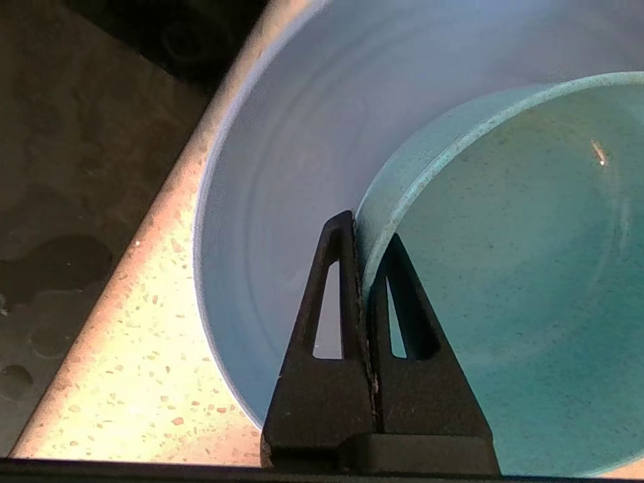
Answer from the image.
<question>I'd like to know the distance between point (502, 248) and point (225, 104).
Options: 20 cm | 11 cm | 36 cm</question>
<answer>11 cm</answer>
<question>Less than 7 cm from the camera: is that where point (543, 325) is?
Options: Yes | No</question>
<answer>No</answer>
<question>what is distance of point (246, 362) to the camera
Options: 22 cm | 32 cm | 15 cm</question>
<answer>15 cm</answer>
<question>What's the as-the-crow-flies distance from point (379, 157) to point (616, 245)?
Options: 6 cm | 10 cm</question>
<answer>10 cm</answer>
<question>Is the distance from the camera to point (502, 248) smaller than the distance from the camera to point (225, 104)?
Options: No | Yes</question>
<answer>No</answer>
